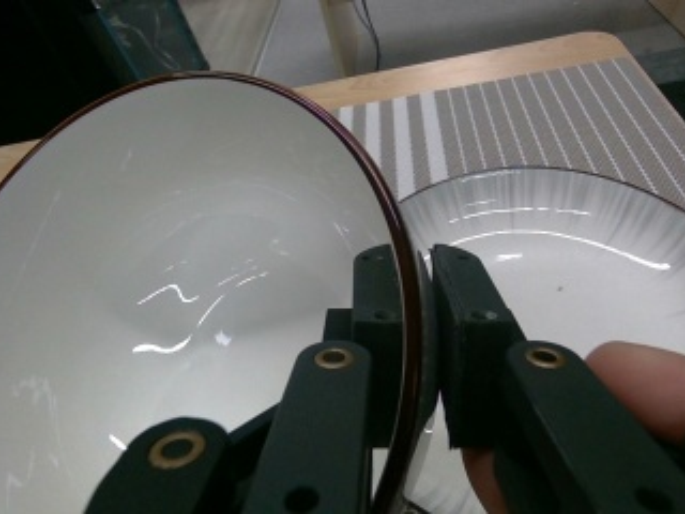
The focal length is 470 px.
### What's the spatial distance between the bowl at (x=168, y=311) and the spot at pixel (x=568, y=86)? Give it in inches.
12.6 inches

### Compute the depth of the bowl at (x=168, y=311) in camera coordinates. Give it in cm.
18.1 centimetres

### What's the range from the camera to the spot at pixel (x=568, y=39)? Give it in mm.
380 millimetres

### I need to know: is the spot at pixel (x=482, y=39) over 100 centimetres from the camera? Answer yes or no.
yes

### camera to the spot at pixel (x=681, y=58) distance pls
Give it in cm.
138.2 centimetres

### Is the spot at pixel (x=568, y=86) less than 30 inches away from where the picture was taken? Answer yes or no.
yes

